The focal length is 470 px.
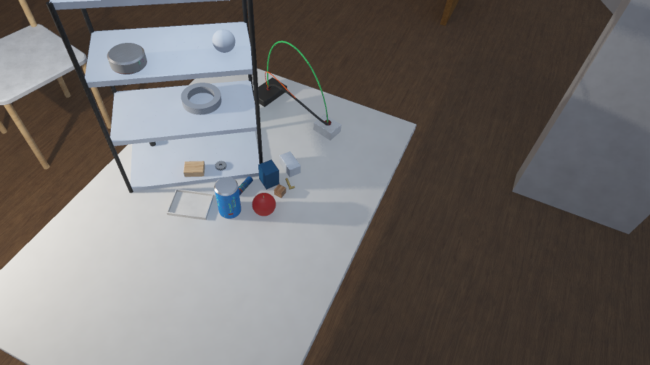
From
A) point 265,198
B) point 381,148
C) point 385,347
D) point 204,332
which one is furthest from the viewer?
point 385,347

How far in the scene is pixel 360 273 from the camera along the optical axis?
210.6 cm

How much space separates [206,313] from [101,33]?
0.769m

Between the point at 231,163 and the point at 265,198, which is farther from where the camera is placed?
the point at 231,163

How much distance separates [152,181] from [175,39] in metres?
0.447

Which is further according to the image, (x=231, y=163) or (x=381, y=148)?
(x=381, y=148)

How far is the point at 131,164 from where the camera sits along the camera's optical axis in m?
1.460

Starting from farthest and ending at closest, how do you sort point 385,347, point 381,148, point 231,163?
1. point 385,347
2. point 381,148
3. point 231,163

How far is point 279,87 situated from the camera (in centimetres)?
159.6

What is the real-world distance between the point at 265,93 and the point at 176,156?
0.403 m

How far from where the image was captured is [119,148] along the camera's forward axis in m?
2.471

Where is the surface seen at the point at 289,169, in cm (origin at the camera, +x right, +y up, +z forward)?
(-11.2, 4.2, 146.0)

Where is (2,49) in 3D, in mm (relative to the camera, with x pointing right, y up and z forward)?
(-1517, 626, 2204)

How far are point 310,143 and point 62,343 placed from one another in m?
0.908

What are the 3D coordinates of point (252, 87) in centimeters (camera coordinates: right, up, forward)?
(-22.6, 29.6, 145.2)

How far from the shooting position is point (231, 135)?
5.126 ft

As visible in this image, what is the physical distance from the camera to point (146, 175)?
4.715 ft

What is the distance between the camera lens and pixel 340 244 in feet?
4.417

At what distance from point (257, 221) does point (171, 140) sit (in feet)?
1.390

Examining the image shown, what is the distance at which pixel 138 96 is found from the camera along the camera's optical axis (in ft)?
4.463

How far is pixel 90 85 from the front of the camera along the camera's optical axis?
109.7cm

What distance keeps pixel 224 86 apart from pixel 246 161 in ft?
0.802
